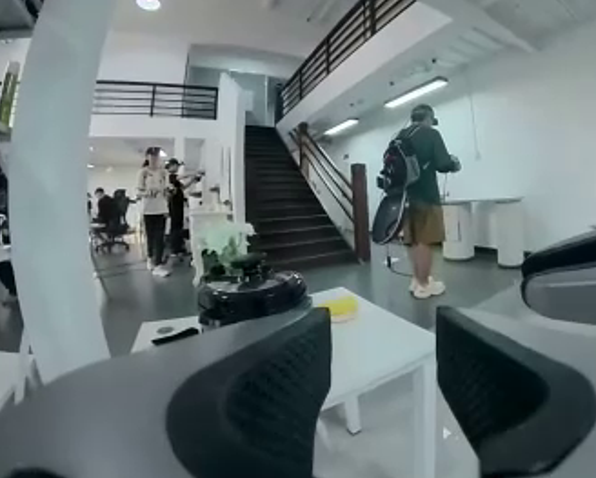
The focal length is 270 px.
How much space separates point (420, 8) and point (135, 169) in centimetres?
685.6

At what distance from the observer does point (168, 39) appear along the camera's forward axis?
5.790 m

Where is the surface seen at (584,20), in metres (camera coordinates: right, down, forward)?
(2.731, -2.081, 1.168)

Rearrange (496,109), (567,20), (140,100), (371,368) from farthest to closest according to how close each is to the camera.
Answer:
(140,100), (496,109), (567,20), (371,368)

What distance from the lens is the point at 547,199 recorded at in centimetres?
211.8

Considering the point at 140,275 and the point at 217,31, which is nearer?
the point at 140,275

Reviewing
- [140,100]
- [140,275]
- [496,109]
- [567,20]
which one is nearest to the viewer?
[567,20]

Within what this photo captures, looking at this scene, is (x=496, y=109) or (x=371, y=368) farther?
(x=496, y=109)

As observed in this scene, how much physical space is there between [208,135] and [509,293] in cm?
658.4

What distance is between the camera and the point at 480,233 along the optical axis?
3.011 metres

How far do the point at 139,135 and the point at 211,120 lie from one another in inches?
67.21

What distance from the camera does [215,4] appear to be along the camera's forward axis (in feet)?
18.629

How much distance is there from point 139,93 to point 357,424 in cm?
745.8

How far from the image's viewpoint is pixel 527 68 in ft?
6.365

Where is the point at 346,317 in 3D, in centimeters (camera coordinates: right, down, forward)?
(15.8, 27.5, 96.3)

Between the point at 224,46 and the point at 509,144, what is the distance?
7047mm

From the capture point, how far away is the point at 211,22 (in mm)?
5842

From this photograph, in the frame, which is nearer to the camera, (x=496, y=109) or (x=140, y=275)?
(x=496, y=109)

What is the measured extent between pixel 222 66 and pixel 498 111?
7429mm

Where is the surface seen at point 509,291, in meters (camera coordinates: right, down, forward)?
(1.733, 0.544, 1.917)

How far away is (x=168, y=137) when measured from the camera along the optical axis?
6162 mm

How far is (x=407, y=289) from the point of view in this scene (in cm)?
241.9

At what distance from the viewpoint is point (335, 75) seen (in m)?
3.587
